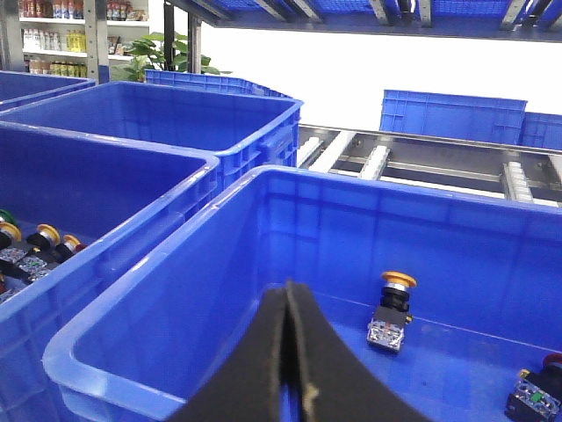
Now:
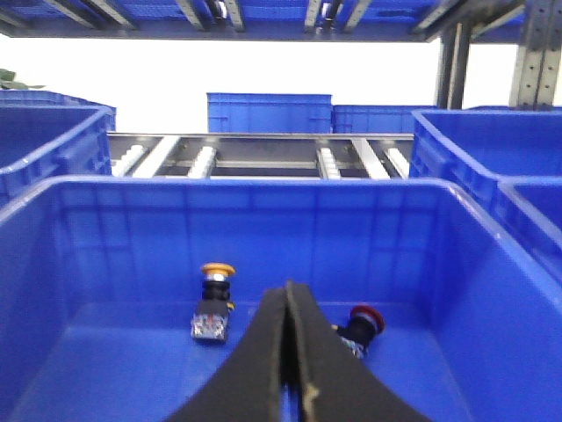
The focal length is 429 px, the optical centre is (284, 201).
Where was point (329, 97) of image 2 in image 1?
[524, 103]
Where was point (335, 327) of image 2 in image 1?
[524, 371]
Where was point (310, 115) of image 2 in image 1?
[497, 122]
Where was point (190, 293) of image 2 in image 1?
[367, 295]
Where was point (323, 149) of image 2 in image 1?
[512, 163]
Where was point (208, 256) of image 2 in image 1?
[390, 263]
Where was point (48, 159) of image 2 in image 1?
[254, 146]
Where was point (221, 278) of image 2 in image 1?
[402, 288]
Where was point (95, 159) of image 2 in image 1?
[286, 149]
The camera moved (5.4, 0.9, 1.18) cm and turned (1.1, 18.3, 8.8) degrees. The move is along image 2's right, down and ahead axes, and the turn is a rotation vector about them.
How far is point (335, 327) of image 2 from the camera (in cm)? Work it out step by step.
In image 1: (524, 371)
Lens distortion: small
Without the rotation = (524, 371) rotated by (-1.1, -18.3, -8.8) degrees = (388, 335)
Disparity in x = 388 - 335 = 53 px
Pixels from centre = 388 - 284 = 104 px
Depth = (focal length * move right - pixels from centre * move ahead) / disparity = (429 * 5.4 - 104 * 1.18) / 53 = (2316.6 - 122.72) / 53 = 2193.88 / 53 = 41.4 cm
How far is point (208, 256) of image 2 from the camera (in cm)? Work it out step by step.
In image 1: (390, 263)
Lens distortion: small
Without the rotation = (390, 263) rotated by (-1.1, -18.3, -8.8) degrees = (260, 263)
Disparity in x = 260 - 208 = 52 px
Pixels from centre = 260 - 284 = -24 px
Depth = (focal length * move right - pixels from centre * move ahead) / disparity = (429 * 5.4 - (-24) * 1.18) / 52 = (2316.6 - (-28.32)) / 52 = 2344.92 / 52 = 45.1 cm
